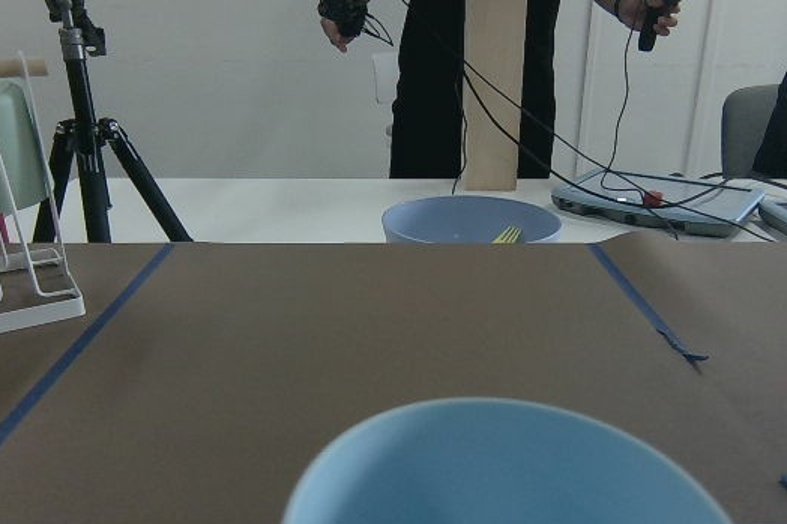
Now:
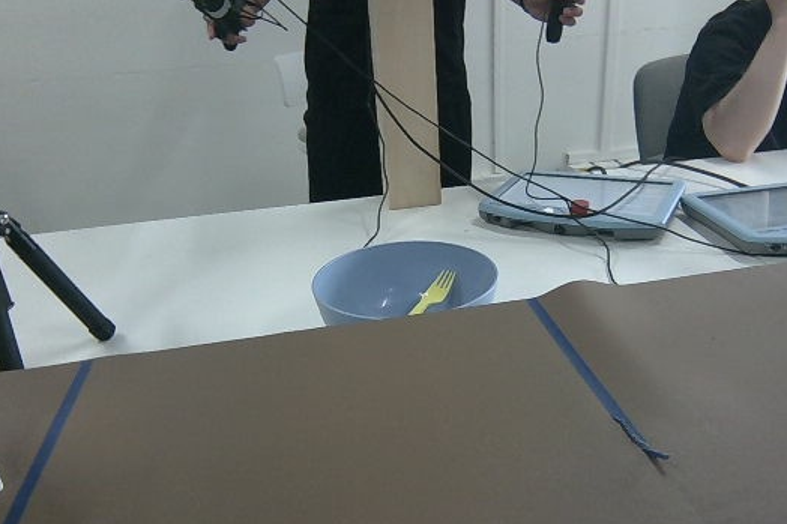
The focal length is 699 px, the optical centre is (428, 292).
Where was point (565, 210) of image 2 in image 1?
[638, 201]
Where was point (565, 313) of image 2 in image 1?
[623, 254]
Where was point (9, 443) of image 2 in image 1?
[96, 286]
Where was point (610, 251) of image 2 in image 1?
[679, 236]
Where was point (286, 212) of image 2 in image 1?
[366, 183]
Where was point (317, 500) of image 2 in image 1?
[364, 353]
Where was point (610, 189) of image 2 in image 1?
[687, 189]
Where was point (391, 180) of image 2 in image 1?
[469, 161]
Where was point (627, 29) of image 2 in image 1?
[723, 64]
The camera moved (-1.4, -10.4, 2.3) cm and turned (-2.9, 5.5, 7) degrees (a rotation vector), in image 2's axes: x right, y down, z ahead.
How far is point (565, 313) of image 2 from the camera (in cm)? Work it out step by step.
Match in image 1: (623, 254)
Lens distortion: small
Corrected for the turn = (623, 254) rotated by (2.9, -5.5, -7) degrees = (545, 201)
Disparity in y = 201 - 313 = -112 px
Pixels from centre = 201 - 292 = -91 px
Depth = (focal length × move down - pixels from centre × move ahead) / disparity = (699 × (-10.4) - (-91) × 2.3) / (-112) = (-7269.6 - (-209.3)) / (-112) = -7060.3 / (-112) = 63.0 cm
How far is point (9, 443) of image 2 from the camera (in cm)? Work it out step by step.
Match in image 1: (96, 286)
Lens distortion: small
Corrected for the turn = (96, 286) rotated by (2.9, -5.5, -7) degrees = (9, 296)
Disparity in y = 296 - 443 = -147 px
Pixels from centre = 296 - 292 = 4 px
Depth = (focal length × move down - pixels from centre × move ahead) / disparity = (699 × (-10.4) - 4 × 2.3) / (-147) = (-7269.6 - 9.2) / (-147) = -7278.8 / (-147) = 49.5 cm
